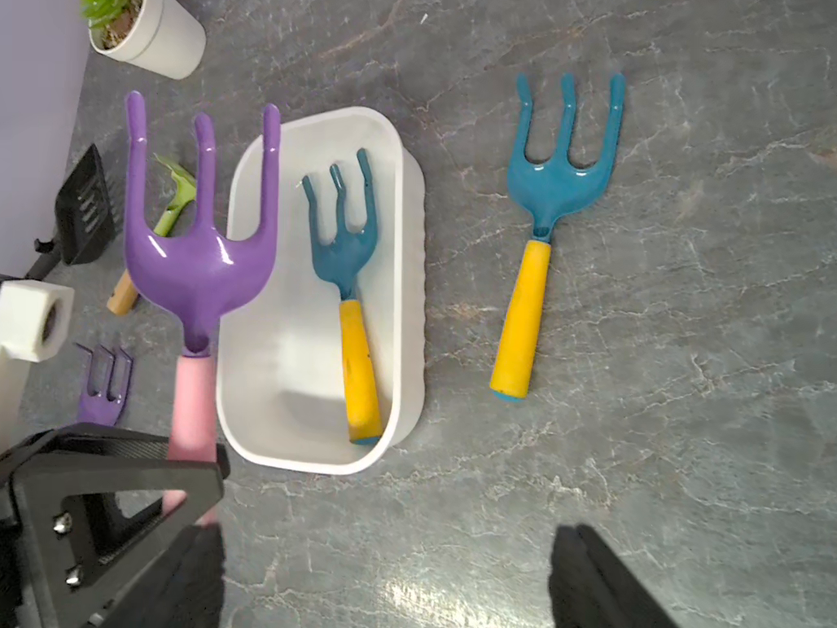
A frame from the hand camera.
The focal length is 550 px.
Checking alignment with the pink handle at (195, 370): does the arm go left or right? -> Left.
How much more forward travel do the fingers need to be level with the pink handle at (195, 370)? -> 13.9 cm.
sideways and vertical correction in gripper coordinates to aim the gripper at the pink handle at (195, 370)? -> 8.7 cm to the left, 7.1 cm down.
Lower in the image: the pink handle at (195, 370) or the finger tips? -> The finger tips.
